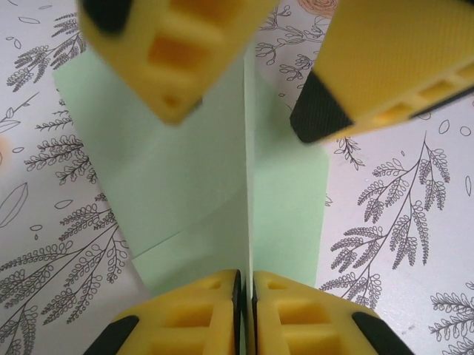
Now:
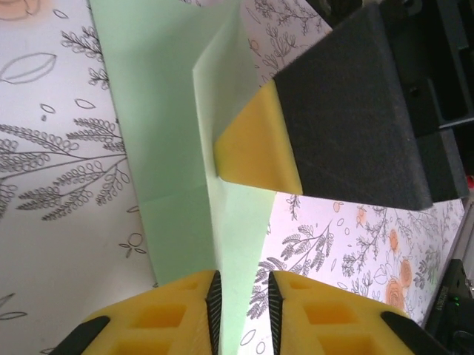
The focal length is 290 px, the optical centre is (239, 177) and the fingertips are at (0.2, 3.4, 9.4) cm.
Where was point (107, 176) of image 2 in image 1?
[108, 252]
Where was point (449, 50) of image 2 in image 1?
out of view
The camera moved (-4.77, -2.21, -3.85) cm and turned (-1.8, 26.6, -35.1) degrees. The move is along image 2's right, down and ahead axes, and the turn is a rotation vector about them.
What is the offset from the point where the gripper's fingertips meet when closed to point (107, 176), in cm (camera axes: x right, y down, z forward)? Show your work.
Match in image 1: (108, 252)
Lens distortion: small
With the camera's turn undone = (108, 252) rotated by (1.8, -26.6, 35.1) degrees = (-139, 92)
Parallax in x = -139 - 107 = -246 px
Pixels from centre = -139 - 239 = -378 px
Depth = (focal length · move right - pixels from centre · move ahead) / parallax = (290 · (-4.77) - (-378) · (-3.85)) / (-246) = (-1383.3 - 1455.3) / (-246) = -2838.6 / (-246) = 11.5 cm
Right of the camera = (x - centre x) · depth / focal length = (107 - 239) · 11.5 / 290 = -5.2 cm
Down from the camera = (y - centre y) · depth / focal length = (176 - 177) · 11.5 / 290 = 0.0 cm
From the fingertips = (right, down, depth) - fingertips = (-5.2, 0.0, 11.5) - (0.2, 3.4, 9.4) = (-5.4, -3.4, 2.1) cm
Between the fingers? no
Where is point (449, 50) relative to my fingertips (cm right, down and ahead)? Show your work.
Match in image 1: out of view, so can't triangulate
Depth ≈ 8.0 cm
Right of the camera = (x - centre x) · depth / focal length = (449 - 239) · 8.0 / 290 = 5.8 cm
Down from the camera = (y - centre y) · depth / focal length = (50 - 177) · 8.0 / 290 = -3.5 cm
From the fingertips = (right, down, depth) - fingertips = (5.8, -3.5, 8.0) - (0.2, 3.4, 9.4) = (5.6, -6.9, -1.4) cm
Between the fingers? no
